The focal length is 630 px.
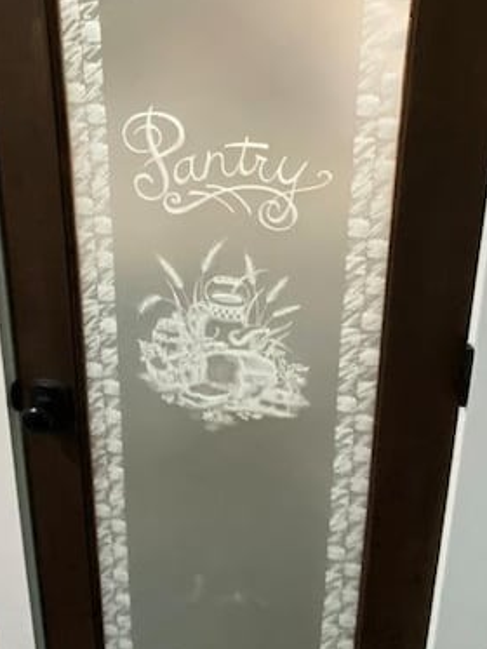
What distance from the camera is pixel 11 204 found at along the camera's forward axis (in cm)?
96

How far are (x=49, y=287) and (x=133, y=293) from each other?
0.44ft

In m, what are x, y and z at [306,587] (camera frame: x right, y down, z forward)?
(0.11, 0.45, 1.25)

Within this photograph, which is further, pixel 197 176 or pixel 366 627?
pixel 366 627

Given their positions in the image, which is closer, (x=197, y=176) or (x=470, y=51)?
(x=470, y=51)

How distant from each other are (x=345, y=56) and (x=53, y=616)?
3.95ft

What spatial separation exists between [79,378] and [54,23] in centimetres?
58

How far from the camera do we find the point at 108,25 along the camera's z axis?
824mm

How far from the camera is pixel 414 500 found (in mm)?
1079

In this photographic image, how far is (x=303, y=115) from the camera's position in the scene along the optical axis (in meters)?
0.84

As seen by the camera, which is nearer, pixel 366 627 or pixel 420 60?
pixel 420 60

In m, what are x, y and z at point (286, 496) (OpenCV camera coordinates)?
(0.07, 0.28, 1.16)

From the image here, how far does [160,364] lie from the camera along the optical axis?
3.54 ft

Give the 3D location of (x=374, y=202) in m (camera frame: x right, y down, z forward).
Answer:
(0.19, -0.18, 0.88)

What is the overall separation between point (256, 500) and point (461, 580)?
0.35 meters

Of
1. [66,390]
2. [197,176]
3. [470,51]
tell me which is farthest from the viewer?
[66,390]

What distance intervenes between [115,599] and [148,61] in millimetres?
1046

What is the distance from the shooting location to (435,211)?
33.2 inches

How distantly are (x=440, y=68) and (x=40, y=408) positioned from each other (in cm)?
84

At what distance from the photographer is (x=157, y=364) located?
1.08 metres

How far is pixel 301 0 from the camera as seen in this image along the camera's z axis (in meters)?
0.77

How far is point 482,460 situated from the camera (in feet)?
3.25

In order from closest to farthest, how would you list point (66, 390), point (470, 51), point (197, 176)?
point (470, 51) < point (197, 176) < point (66, 390)
